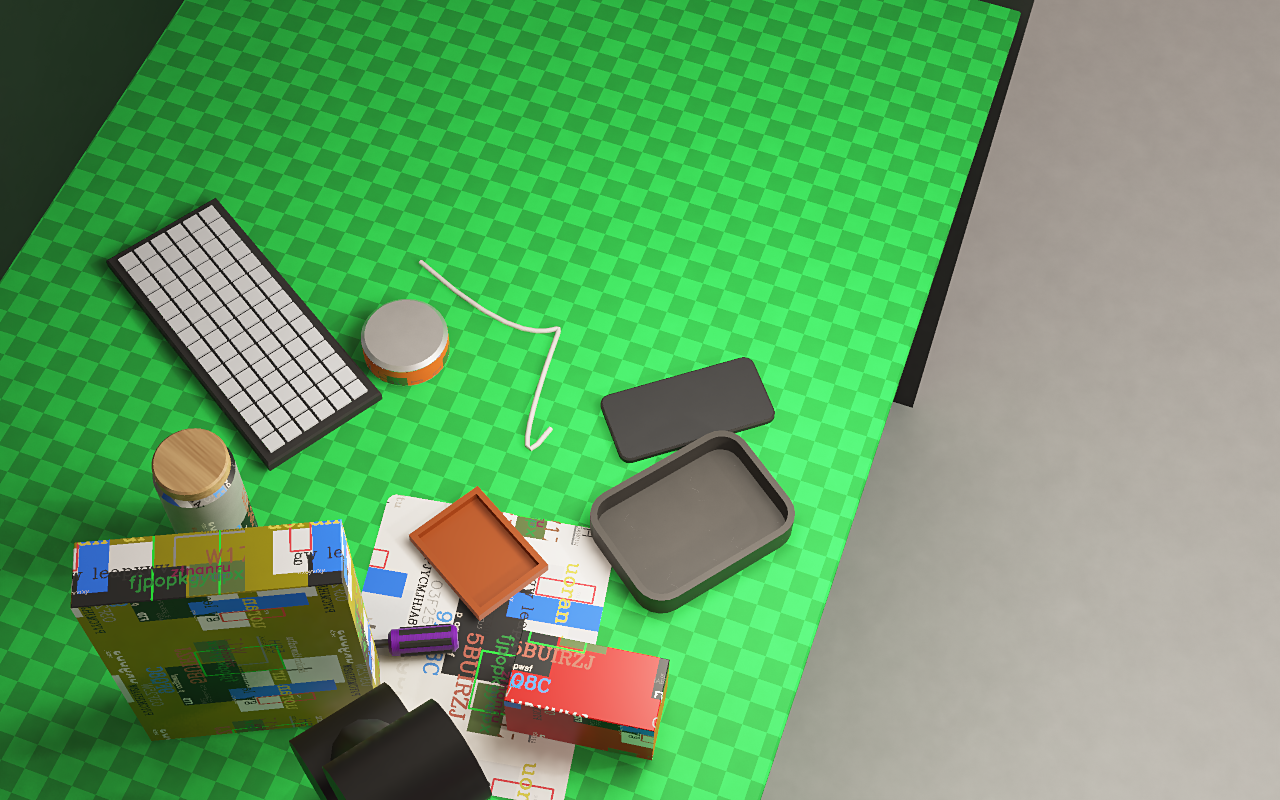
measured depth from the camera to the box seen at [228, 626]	1.40 meters
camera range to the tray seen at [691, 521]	1.70 meters
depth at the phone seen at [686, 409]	1.76 meters
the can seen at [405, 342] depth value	1.76 meters
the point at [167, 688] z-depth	1.49 meters
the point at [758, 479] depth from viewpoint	1.72 meters
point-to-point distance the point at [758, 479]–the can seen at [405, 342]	0.37 meters
